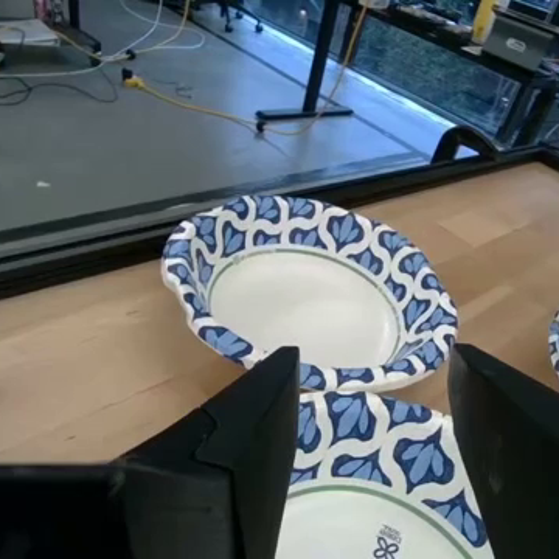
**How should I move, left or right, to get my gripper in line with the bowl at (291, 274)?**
left

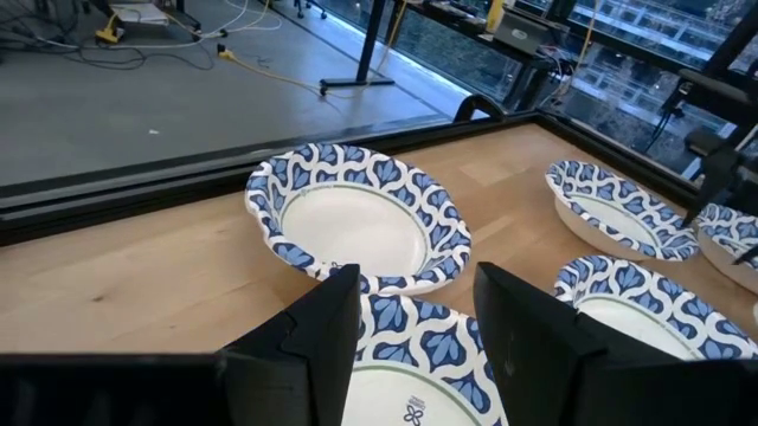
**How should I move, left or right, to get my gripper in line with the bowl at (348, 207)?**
left

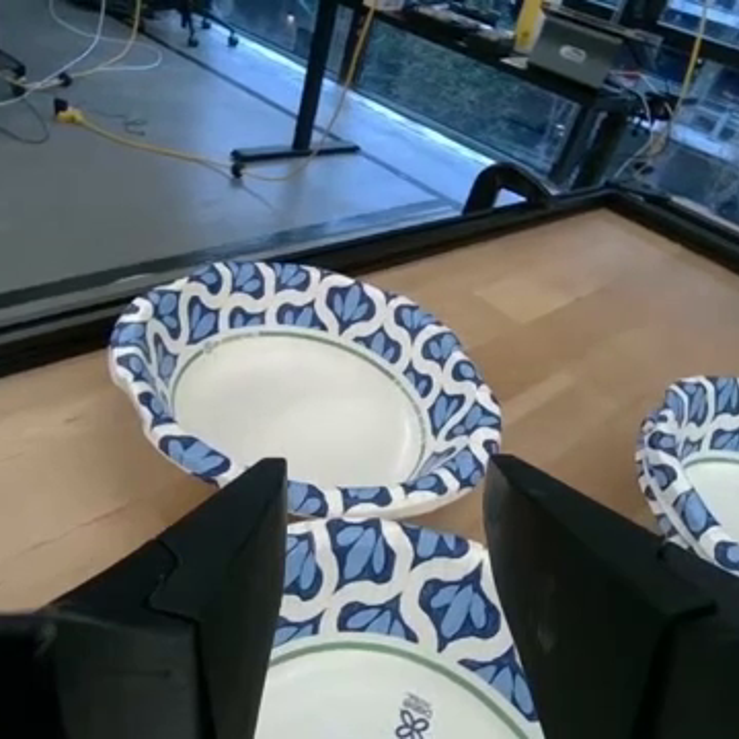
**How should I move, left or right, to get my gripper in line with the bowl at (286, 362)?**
left

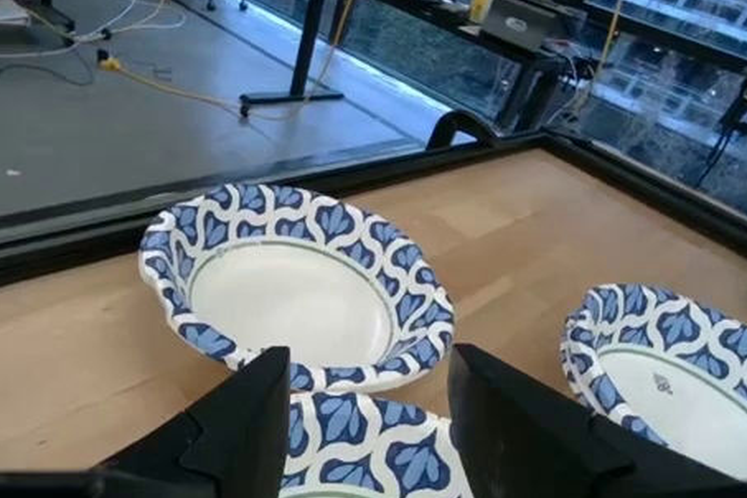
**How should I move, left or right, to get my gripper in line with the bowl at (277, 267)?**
left

